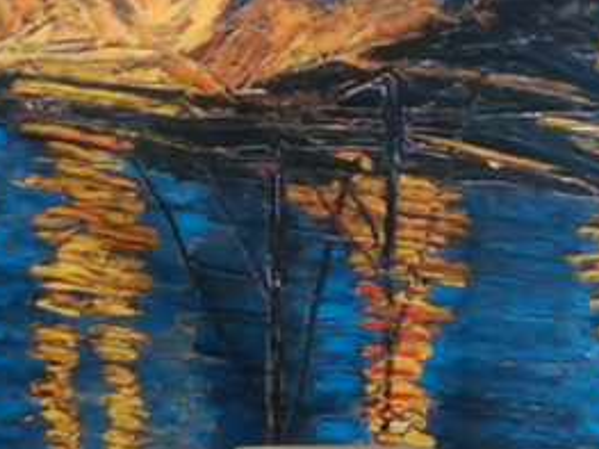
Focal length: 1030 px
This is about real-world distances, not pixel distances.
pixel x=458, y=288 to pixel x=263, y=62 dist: 13 cm
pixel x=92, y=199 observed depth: 46 cm
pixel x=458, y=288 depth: 46 cm
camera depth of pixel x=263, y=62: 46 cm
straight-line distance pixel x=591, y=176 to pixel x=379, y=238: 10 cm
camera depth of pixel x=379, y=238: 46 cm
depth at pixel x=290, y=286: 46 cm
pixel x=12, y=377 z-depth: 47 cm
